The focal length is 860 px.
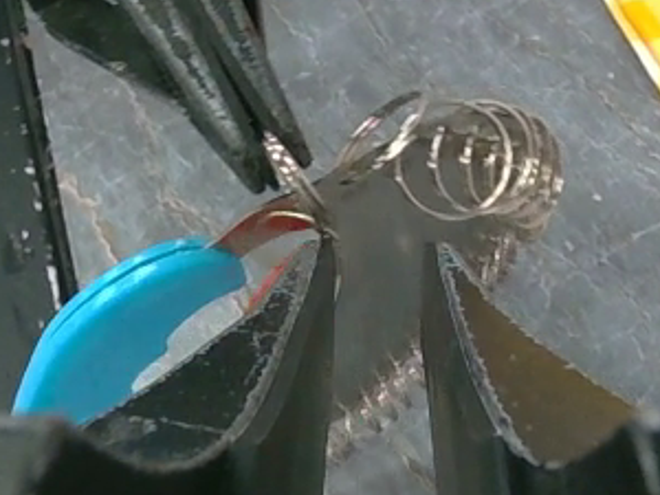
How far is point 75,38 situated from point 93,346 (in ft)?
0.225

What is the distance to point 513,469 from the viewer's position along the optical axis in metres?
0.069

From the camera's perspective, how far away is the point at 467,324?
0.108 meters

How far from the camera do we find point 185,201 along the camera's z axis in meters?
0.379

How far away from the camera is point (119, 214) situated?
379 millimetres

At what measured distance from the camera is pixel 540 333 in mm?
340

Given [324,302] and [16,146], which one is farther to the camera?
[16,146]

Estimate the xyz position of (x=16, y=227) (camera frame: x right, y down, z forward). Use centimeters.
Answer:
(-13.4, -0.9, 38.1)

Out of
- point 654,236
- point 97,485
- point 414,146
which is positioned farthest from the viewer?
point 654,236

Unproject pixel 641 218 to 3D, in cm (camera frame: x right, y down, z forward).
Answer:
(13.1, -1.2, 35.4)

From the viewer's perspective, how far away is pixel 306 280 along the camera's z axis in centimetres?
13.0

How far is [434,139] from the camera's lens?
16.5cm

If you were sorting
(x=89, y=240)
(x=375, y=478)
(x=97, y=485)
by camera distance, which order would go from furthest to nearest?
(x=89, y=240), (x=375, y=478), (x=97, y=485)

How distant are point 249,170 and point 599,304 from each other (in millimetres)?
235

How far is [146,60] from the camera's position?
169 millimetres

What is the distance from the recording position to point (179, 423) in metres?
0.080

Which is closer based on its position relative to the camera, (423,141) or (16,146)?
(423,141)

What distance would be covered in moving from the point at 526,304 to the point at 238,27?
0.235 meters

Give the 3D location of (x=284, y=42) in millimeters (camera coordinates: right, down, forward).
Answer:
(-21, -98, 406)

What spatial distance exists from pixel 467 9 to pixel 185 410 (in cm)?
35.2

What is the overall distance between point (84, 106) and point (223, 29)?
0.283 metres

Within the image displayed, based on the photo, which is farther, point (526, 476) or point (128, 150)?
point (128, 150)

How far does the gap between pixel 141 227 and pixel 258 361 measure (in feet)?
0.945
